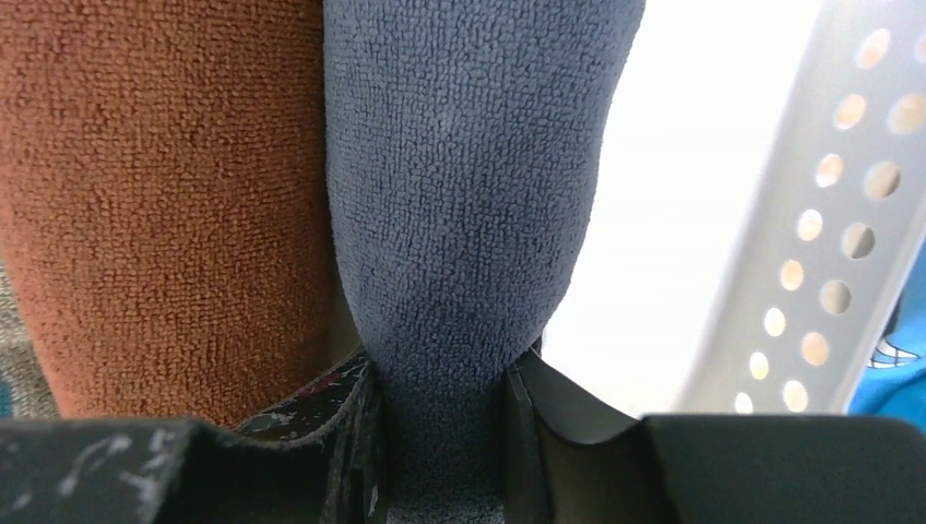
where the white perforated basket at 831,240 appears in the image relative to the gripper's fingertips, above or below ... above
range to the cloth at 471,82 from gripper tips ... 8.9 cm
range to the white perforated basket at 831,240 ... 13.0 cm
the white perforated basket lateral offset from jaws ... 10.6 cm to the right
